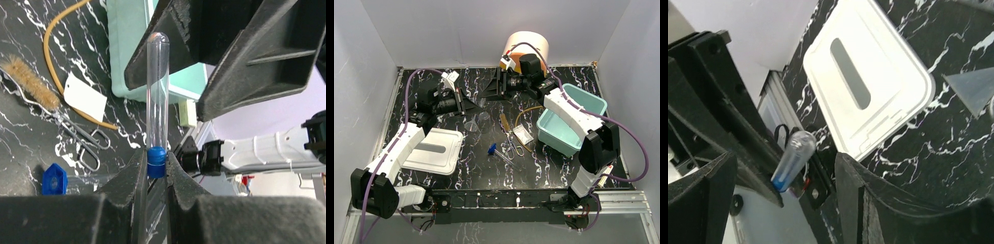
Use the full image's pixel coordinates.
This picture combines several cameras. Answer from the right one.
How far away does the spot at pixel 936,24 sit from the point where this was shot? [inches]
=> 15.7 in
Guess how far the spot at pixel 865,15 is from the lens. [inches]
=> 19.4 in
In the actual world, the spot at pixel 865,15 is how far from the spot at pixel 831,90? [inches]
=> 5.9 in
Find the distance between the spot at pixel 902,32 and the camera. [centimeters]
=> 44.3 cm
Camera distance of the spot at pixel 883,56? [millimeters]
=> 452 mm
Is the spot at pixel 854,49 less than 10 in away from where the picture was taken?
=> No
